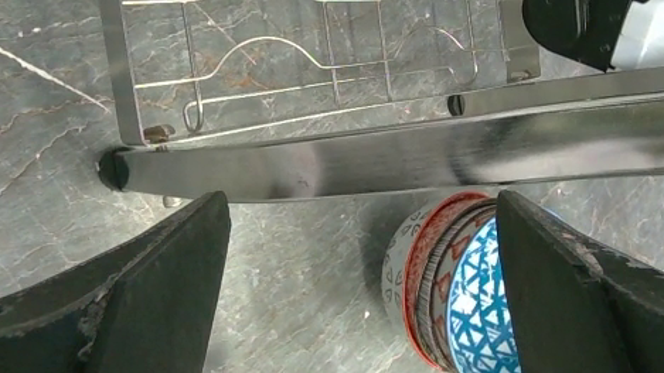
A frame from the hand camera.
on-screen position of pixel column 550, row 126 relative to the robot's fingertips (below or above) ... above
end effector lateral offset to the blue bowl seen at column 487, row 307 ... 6.9 cm right
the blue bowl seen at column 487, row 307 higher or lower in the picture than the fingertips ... lower
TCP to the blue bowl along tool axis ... 3.8 cm
